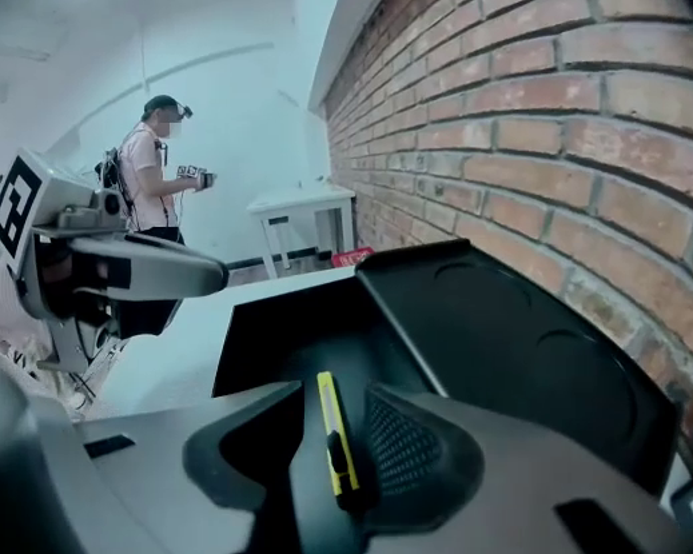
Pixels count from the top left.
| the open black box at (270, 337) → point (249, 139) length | 199.0 centimetres |
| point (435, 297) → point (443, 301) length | 0.7 centimetres |
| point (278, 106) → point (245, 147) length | 46.8 centimetres |
